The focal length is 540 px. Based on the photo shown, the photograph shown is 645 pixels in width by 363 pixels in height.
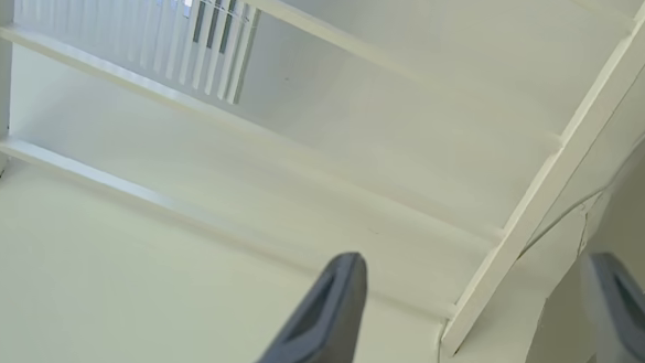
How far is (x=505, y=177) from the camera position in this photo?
1.028 metres

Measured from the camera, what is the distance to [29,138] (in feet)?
3.431

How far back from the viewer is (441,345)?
97.2 cm

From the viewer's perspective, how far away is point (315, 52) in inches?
40.06

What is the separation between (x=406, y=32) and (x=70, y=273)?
2.259ft

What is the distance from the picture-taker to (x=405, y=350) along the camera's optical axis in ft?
3.192

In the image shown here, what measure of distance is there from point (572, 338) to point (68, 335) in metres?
0.829

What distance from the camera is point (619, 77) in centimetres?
67.3

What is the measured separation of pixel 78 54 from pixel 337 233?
0.503 m

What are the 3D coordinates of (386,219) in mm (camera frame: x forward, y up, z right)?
(1030, -72, 123)

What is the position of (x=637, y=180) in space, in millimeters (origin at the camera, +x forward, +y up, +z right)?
(819, 6, 524)

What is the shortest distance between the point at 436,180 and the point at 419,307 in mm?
261

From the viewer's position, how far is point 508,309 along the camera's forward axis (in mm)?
995

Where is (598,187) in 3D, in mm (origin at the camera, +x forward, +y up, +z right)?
(926, -7, 509)

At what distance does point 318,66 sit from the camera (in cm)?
103.1

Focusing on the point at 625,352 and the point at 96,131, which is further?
the point at 96,131

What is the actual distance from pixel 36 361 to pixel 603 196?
100.1cm

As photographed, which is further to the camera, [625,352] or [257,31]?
[257,31]

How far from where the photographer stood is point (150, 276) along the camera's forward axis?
100.1cm

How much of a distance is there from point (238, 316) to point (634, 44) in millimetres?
763
